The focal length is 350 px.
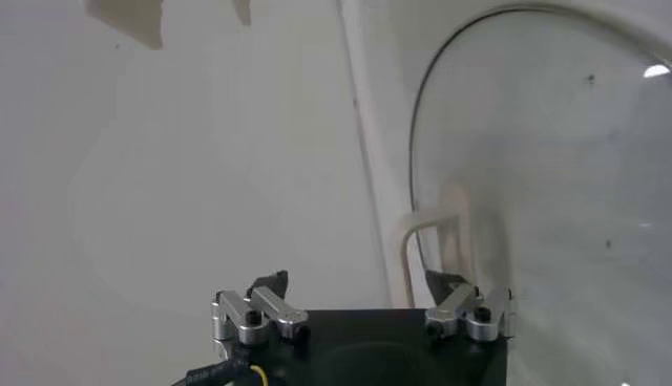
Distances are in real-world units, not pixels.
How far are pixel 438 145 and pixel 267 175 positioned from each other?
317 millimetres

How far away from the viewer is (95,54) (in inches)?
18.55

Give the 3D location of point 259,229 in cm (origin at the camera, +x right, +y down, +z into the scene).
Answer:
(-12.5, 5.2, 54.1)

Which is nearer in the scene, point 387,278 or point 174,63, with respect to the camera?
point 174,63

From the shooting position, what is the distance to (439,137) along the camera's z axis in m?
0.272

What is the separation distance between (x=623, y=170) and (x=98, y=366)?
70.3 cm

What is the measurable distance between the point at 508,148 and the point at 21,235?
64.1cm

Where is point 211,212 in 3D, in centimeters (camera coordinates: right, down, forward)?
(-19.6, 2.5, 52.8)

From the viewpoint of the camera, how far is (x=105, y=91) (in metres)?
0.481

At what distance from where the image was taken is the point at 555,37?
0.145 metres

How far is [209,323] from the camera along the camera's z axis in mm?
556

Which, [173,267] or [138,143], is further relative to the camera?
[173,267]

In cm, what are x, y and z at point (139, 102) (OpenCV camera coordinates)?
(-28.6, -13.4, 48.9)

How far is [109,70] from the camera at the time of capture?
477 millimetres

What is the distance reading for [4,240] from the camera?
0.495m

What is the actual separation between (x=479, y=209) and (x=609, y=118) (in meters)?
0.114

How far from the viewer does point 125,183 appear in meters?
0.504

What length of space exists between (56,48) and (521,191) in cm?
59.1

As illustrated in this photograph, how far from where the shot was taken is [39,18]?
0.455 metres

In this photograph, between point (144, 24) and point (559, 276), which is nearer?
point (559, 276)

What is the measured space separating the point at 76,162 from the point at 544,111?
1.896ft
